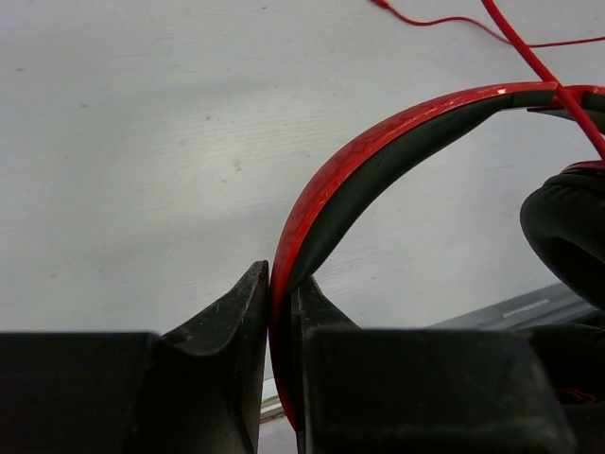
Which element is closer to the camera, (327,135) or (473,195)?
(327,135)

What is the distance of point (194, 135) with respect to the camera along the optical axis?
1.034 feet

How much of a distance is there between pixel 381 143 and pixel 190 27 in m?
0.270

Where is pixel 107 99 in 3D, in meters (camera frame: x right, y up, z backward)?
(-0.150, 0.104, -0.293)

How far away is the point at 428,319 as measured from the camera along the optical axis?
1.329ft

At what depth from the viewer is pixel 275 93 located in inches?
13.16

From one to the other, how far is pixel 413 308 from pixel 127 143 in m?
0.321

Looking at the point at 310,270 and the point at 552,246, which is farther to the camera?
the point at 552,246

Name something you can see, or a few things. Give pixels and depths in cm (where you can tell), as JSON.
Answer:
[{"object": "cord", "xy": [528, 57]}, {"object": "headband", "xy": [379, 142], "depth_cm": 10.9}, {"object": "table", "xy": [141, 142], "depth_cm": 30.3}]

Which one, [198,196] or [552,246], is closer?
[552,246]

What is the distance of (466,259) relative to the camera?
415 millimetres

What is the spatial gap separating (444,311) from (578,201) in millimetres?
302

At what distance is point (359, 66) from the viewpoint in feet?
1.173

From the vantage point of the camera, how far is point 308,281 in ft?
0.382

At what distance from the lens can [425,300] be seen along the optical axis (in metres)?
0.402

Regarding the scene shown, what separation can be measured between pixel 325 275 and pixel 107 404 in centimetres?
33.3

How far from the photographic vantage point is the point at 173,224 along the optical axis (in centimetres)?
31.5

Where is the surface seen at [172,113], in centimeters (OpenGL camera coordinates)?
(-10.3, 9.7, -30.9)
